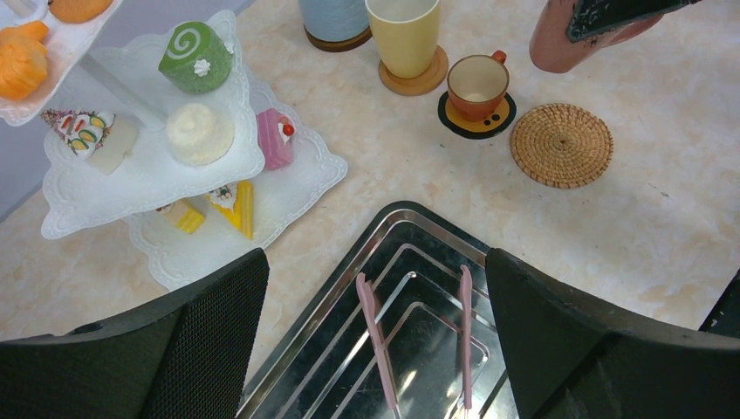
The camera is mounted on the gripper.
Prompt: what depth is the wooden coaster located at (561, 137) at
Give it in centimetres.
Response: ~42.4 centimeters

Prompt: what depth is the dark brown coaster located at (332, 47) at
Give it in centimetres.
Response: ~52.3 centimeters

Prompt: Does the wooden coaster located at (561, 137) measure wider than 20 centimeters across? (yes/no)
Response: No

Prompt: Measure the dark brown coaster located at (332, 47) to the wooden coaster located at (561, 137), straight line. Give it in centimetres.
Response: ~32.1 centimeters

